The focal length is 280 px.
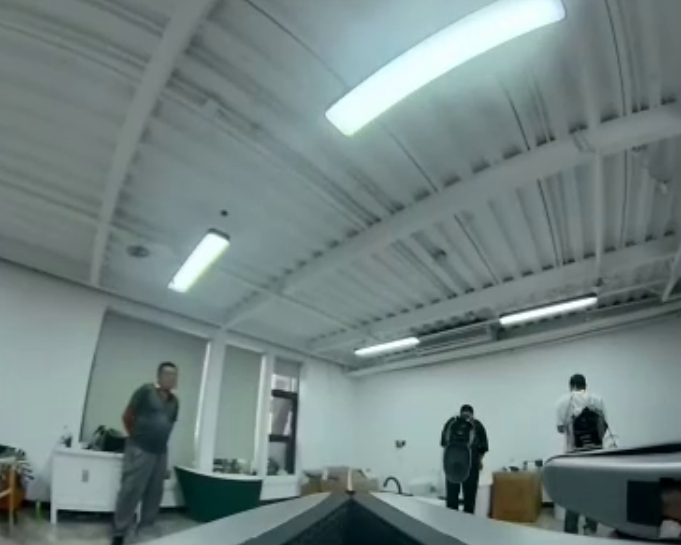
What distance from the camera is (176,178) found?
207.2cm

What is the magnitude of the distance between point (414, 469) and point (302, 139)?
17.196 feet

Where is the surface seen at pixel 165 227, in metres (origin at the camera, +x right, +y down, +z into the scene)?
(-1.640, -0.489, 2.522)

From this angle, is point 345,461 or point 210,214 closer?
point 210,214

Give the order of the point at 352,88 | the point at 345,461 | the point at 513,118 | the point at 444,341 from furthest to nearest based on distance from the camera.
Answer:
the point at 345,461
the point at 444,341
the point at 513,118
the point at 352,88

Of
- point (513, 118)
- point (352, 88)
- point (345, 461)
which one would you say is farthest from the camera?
point (345, 461)

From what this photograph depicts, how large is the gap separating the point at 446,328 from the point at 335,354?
7.296ft

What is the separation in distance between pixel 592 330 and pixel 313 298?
412.5cm

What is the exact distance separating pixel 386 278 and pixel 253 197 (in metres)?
1.71

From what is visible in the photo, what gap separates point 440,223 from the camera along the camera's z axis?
248.4 cm

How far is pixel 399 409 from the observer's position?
493.4 cm

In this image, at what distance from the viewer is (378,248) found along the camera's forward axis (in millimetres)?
2480

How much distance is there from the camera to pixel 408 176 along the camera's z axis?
6.890 ft

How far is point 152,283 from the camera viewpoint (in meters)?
3.42

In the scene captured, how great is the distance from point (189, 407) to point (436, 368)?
4.23 meters

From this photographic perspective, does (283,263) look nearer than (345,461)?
Yes

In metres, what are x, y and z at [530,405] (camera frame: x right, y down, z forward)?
(2.971, 1.905, 3.498)

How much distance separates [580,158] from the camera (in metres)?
1.54

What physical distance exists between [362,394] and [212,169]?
508.1 centimetres

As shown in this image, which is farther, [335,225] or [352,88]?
[335,225]

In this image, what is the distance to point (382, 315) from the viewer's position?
415.1 centimetres

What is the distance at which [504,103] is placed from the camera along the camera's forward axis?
5.047 ft

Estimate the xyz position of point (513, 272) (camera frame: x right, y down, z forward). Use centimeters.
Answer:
(196.0, -7.8, 296.4)
